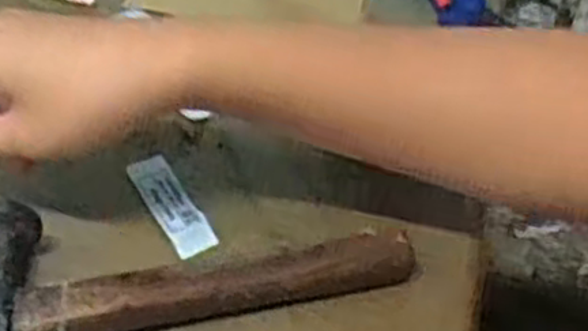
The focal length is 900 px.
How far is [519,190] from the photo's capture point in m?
0.356

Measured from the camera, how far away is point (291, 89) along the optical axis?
0.352m

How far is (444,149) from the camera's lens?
1.165 ft

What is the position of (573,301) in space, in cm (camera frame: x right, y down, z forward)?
(20.3, 10.1, 68.4)

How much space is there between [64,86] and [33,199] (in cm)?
9.2

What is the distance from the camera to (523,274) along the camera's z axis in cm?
67.7

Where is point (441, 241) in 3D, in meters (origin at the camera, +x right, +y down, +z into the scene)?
(0.065, 0.034, 0.408)

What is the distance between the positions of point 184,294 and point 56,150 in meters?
0.078

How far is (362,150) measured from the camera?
1.217 ft

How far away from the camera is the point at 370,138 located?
0.360m

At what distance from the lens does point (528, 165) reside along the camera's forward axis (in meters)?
0.349

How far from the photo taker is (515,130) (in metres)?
0.346

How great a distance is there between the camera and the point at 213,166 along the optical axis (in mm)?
438

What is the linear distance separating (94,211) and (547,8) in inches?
12.98

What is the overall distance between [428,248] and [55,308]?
164 mm

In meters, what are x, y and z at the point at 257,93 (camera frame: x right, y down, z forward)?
(-0.014, -0.028, 0.352)

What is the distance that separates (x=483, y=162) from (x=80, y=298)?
0.166 metres
